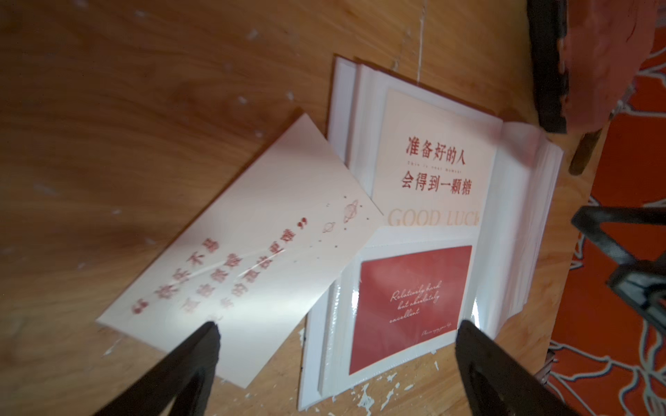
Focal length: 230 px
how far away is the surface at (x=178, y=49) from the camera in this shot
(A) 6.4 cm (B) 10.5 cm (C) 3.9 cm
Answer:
B
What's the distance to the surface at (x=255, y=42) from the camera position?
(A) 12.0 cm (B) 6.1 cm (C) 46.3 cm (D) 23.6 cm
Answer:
A
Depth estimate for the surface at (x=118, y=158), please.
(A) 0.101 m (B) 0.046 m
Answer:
A
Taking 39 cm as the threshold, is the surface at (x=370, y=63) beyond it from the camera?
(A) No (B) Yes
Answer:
A
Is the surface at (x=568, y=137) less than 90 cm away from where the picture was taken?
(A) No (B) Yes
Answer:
B
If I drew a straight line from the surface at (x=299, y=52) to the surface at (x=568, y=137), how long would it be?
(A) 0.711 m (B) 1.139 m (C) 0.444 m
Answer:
C
